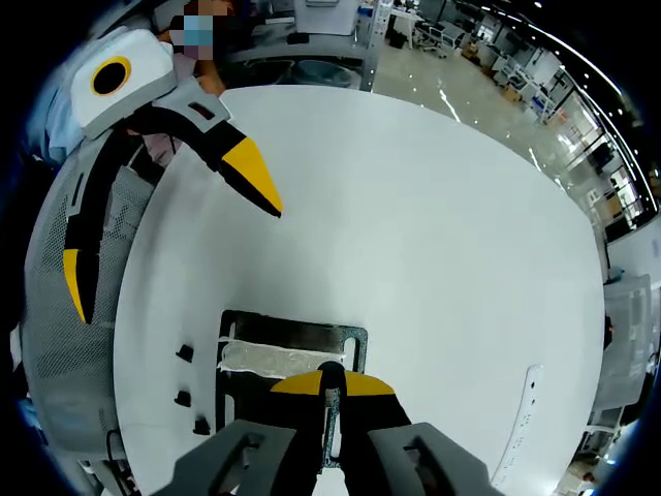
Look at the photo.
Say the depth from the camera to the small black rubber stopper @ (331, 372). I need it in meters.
about 0.118 m
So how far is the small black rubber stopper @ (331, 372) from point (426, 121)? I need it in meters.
about 0.397 m
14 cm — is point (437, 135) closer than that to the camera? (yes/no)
no
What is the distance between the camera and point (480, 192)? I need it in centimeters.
about 26.4 cm
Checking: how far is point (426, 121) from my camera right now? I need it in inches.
about 11.7 in
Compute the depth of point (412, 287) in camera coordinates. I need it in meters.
about 0.212 m
